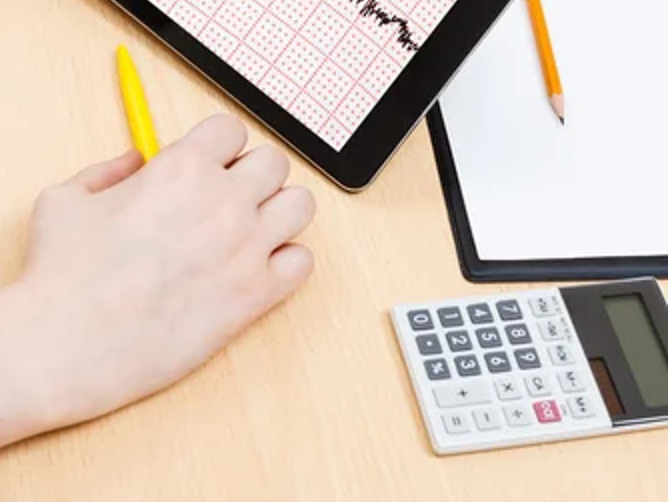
Quick one: depth of the yellow pen located at (x=137, y=105)?
[A] 52.1 cm
[B] 114.0 cm
B
